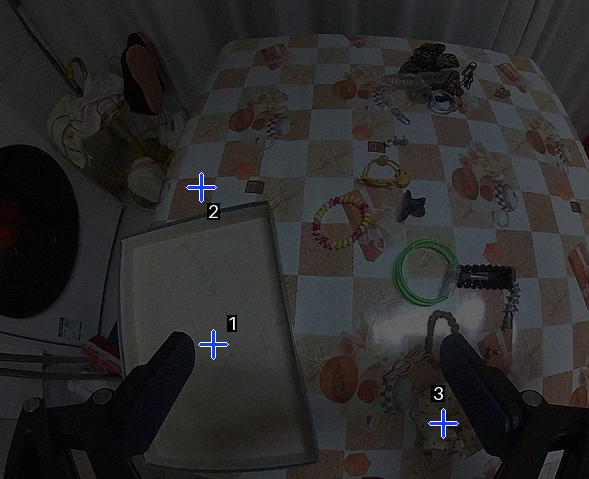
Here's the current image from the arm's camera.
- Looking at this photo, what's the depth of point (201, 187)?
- 39.3cm
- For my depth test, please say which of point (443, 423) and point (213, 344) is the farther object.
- point (213, 344)
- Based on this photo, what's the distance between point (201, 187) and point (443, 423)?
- 41.7cm
